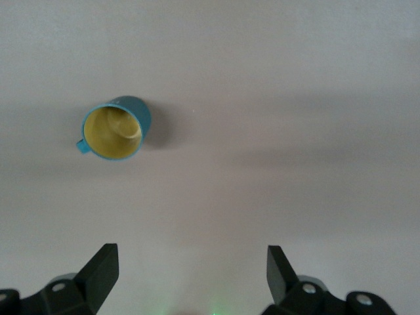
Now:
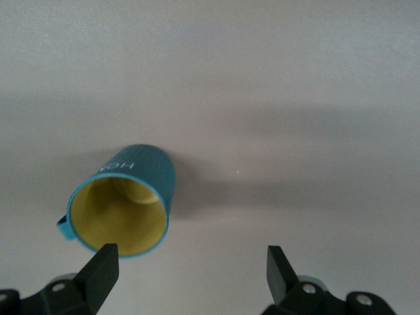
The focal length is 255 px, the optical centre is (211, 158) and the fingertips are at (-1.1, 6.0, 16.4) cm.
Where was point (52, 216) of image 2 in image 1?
[66, 147]
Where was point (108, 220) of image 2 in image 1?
[108, 142]
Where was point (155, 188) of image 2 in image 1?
[138, 119]
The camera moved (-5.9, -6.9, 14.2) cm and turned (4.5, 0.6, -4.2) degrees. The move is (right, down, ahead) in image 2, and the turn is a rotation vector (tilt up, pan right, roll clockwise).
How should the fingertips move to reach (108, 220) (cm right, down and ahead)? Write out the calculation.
Same point in image 1: (108, 142)
Lens distortion: small
Without the rotation = (108, 142) rotated by (-4.5, -0.6, 4.2) degrees = (106, 154)
Parallax in y = 154 - 220 = -66 px
Pixels from centre = 154 - 158 = -4 px
Depth = (focal length * move down - pixels from centre * move ahead) / parallax = (255 * (-6.9) - (-4) * 14.2) / (-66) = (-1759.5 - (-56.8)) / (-66) = -1702.7 / (-66) = 25.8 cm
Right of the camera = (x - centre x) * depth / focal length = (108 - 211) * 25.8 / 255 = -10.4 cm
Down from the camera = (y - centre y) * depth / focal length = (220 - 158) * 25.8 / 255 = 6.3 cm
Offset = (right, down, depth) - fingertips = (-10.4, 6.3, 25.8) - (-1.1, 6.0, 16.4) = (-9.3, 0.3, 9.4) cm
If I closed now, would that point be between the fingertips? no
